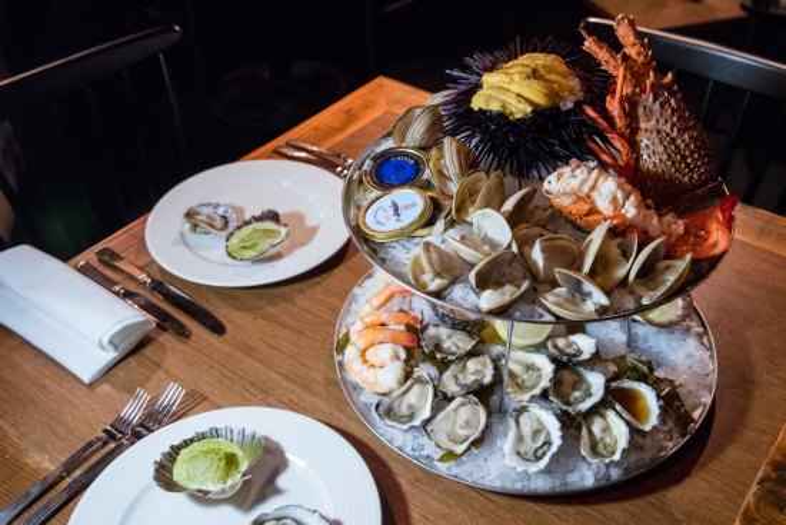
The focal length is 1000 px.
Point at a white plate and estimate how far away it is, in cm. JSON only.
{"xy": [253, 196], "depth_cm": 125.4}
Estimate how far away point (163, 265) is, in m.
1.14
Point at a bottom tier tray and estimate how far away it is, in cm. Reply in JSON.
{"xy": [566, 465], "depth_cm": 92.5}
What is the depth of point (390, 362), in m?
0.97
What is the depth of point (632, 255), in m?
0.87
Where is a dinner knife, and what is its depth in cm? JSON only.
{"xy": [163, 289], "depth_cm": 112.8}
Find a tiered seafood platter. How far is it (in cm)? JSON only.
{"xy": [538, 269], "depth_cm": 88.1}
